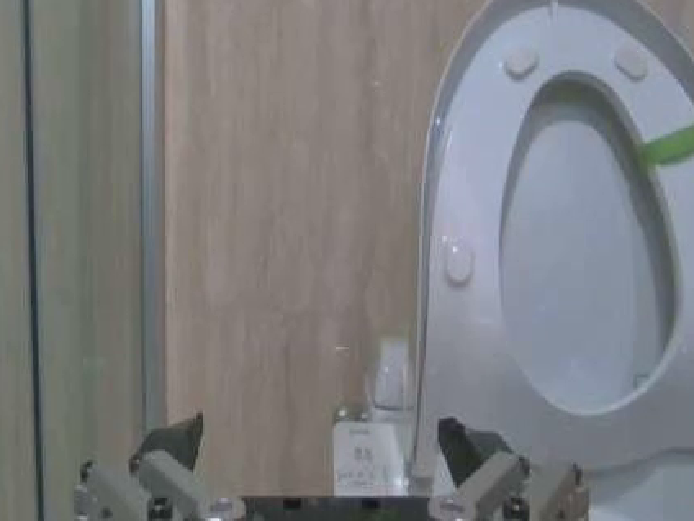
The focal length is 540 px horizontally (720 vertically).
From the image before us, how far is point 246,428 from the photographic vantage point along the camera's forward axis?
89.5cm

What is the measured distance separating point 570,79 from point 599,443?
0.33 meters

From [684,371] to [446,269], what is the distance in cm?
26.1

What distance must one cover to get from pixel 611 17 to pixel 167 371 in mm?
774

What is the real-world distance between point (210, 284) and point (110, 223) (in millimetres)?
187

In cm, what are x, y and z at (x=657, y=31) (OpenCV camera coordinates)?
(38.4, -21.4, 68.5)

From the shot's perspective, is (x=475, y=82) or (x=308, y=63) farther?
(x=308, y=63)

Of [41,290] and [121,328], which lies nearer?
[41,290]

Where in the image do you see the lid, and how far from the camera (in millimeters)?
(583, 264), 680 millimeters

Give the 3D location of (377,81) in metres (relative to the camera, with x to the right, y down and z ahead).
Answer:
(0.048, -0.233, 0.910)

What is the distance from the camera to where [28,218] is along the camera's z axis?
1.672 feet

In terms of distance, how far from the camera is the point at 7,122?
47.8 cm

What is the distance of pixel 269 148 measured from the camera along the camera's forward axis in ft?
2.95

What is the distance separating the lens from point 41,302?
54.9 centimetres

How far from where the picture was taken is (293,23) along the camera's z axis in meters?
0.90

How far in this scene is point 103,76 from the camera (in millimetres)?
726

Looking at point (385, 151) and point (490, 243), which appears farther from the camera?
point (385, 151)

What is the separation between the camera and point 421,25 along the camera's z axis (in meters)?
0.91
